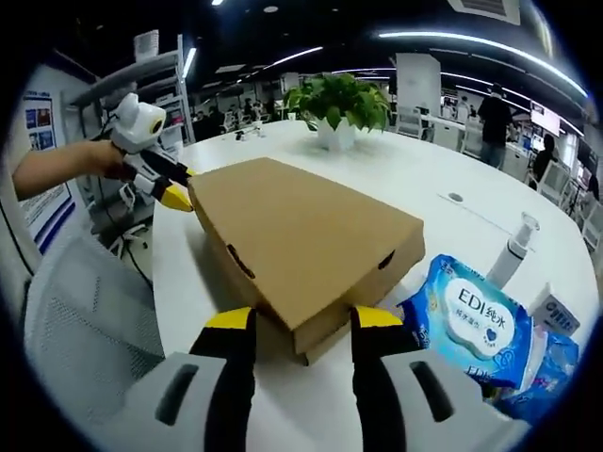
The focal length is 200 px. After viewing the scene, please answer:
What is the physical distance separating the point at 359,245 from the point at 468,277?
160mm

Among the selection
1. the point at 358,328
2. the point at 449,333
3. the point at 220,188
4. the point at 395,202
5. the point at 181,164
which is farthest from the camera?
the point at 395,202

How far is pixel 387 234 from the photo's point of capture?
13.5 cm

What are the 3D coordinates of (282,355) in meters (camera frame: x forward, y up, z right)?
(0.158, -0.127, -0.019)

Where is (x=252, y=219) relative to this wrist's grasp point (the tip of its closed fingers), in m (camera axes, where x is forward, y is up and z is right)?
(0.028, 0.058, -0.051)

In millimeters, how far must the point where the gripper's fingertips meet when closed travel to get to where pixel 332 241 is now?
44

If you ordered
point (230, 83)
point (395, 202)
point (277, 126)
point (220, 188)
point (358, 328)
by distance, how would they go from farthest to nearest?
point (230, 83), point (277, 126), point (395, 202), point (220, 188), point (358, 328)

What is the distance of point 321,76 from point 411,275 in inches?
23.78

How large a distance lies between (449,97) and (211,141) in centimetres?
571.7

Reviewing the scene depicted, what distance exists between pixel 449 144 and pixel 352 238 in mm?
3123

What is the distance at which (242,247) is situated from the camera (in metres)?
0.13

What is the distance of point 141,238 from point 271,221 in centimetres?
226.7

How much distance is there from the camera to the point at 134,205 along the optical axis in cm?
190.2

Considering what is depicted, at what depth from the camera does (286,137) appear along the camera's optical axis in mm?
947

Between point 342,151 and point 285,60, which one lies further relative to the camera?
point 285,60

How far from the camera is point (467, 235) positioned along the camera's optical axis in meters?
0.26

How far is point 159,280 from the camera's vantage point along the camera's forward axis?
24.0cm

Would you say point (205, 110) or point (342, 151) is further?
point (205, 110)

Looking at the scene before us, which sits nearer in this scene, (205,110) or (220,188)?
(220,188)

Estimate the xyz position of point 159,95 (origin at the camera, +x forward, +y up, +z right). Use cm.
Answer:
(231.0, 228.5, -255.5)

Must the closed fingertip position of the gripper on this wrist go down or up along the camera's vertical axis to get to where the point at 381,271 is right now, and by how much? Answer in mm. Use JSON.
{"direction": "up", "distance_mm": 24}

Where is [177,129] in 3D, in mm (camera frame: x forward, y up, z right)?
(1692, 1026, -1367)

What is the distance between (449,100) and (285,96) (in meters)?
5.56

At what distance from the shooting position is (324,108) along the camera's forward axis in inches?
21.77

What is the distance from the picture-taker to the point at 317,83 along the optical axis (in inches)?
19.65

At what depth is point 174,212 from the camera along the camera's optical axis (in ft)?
1.35

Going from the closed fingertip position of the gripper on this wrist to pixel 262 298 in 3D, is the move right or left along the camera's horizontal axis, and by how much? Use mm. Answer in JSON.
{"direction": "left", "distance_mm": 33}
